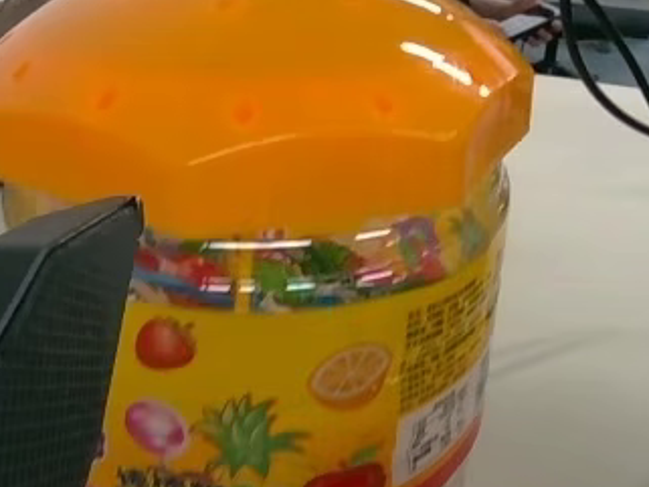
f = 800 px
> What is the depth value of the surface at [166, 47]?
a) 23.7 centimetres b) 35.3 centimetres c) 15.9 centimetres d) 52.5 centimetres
c
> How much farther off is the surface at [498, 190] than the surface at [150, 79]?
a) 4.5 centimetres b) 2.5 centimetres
a
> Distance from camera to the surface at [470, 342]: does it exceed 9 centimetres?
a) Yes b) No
a
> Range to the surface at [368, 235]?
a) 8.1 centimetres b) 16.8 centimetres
b
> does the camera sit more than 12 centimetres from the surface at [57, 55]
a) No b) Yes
b
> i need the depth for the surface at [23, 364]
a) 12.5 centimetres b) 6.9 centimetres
b
